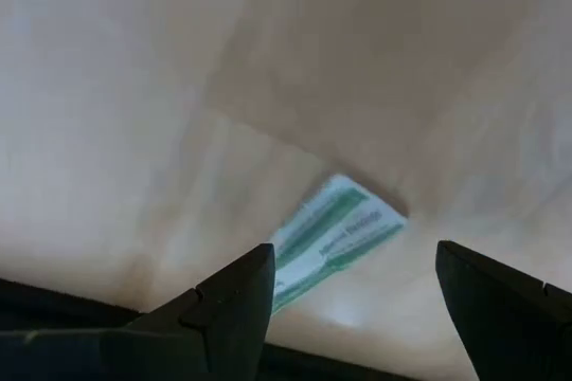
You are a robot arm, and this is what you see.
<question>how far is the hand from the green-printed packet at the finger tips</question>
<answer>The green-printed packet is located 1.0 cm from the end effector's fingertips.</answer>
